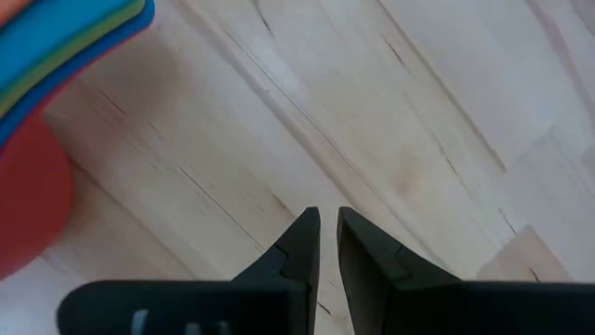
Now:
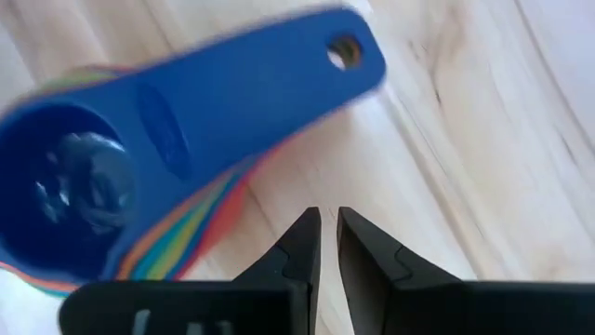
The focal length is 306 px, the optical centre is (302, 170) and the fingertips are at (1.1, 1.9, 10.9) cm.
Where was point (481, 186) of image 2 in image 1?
[331, 112]
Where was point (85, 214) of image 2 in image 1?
out of view
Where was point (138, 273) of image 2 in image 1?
out of view
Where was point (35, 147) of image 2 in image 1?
out of view
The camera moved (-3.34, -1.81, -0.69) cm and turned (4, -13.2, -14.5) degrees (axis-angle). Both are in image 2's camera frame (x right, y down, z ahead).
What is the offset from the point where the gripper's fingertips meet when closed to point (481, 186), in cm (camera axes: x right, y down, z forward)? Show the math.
In image 1: (331, 112)
Lens distortion: small
Without the rotation = (331, 112) rotated by (-4, 13.2, 14.5) degrees = (415, 150)
Parallax in x = 415 - 481 = -66 px
Pixels from centre = 415 - 302 = 113 px
Depth = (focal length · move right - pixels from centre · move ahead) / parallax = (306 · (-3.34) - 113 · (-0.69)) / (-66) = (-1022.04 - (-77.97)) / (-66) = -944.07 / (-66) = 14.3 cm
Right of the camera = (x - centre x) · depth / focal length = (481 - 302) · 14.3 / 306 = 8.4 cm
Down from the camera = (y - centre y) · depth / focal length = (186 - 170) · 14.3 / 306 = 0.7 cm
Offset = (right, down, depth) - fingertips = (8.4, 0.7, 14.3) - (1.1, 1.9, 10.9) = (7.3, -1.2, 3.4) cm
Between the fingers? no
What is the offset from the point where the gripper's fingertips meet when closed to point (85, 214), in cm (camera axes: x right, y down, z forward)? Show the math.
In image 1: out of view, so can't triangulate
Estimated depth ≈ 10.2 cm
Right of the camera = (x - centre x) · depth / focal length = (85 - 302) · 10.2 / 306 = -7.2 cm
Down from the camera = (y - centre y) · depth / focal length = (214 - 170) · 10.2 / 306 = 1.5 cm
Offset = (right, down, depth) - fingertips = (-7.2, 1.5, 10.2) - (1.1, 1.9, 10.9) = (-8.3, -0.4, -0.7) cm
Between the fingers? no
